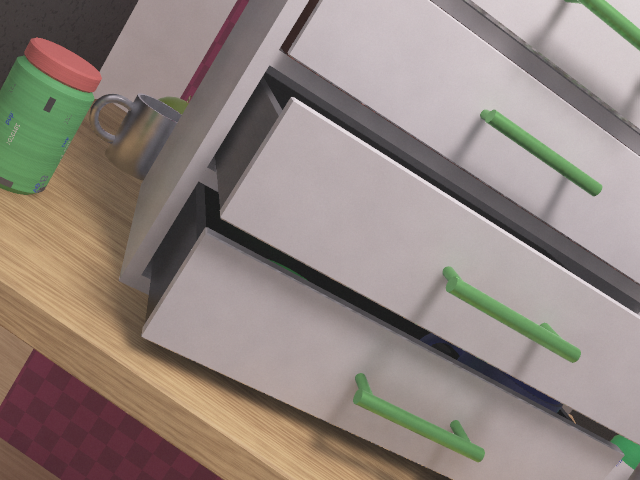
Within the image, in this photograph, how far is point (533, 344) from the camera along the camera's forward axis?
0.50 meters

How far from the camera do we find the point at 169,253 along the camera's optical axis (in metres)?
0.54

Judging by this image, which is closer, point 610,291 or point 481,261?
point 481,261

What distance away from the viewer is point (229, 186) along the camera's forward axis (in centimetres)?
46.2

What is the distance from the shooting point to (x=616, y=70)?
21.14 inches

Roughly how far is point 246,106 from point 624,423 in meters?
0.38

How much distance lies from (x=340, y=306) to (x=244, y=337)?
68 mm

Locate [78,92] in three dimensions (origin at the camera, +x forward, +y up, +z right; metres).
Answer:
(0.554, 0.116, -0.190)

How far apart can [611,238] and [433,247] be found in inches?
8.44

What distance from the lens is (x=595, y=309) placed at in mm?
501

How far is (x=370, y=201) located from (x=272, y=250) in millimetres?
304

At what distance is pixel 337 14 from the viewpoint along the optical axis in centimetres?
48.8

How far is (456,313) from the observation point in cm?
48.3

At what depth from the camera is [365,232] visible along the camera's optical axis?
45.0 centimetres

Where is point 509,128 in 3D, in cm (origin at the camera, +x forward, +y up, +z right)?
(50.2, 7.9, 13.5)

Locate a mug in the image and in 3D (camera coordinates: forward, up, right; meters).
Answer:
(135,132), at (0.770, 0.117, -0.201)

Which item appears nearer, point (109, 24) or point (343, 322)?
point (343, 322)

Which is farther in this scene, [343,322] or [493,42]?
[493,42]
